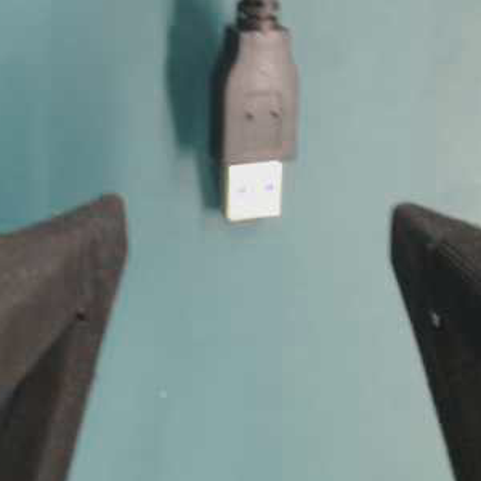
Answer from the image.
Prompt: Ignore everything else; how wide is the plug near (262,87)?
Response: 1.4 cm.

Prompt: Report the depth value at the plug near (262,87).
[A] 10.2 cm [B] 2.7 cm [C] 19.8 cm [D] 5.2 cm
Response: C

